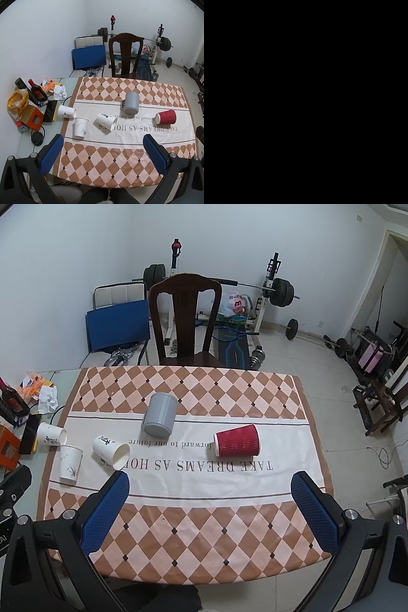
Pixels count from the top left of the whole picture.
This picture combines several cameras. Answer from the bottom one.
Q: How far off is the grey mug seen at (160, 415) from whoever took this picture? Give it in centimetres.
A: 48.1
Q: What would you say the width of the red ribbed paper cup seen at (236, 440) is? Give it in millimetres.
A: 73
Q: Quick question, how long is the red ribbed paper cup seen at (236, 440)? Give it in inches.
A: 4.4
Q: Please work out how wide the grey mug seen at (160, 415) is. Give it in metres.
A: 0.080
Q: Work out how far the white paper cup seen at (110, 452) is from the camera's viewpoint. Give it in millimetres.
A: 420
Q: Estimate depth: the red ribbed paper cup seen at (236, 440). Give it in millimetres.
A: 473
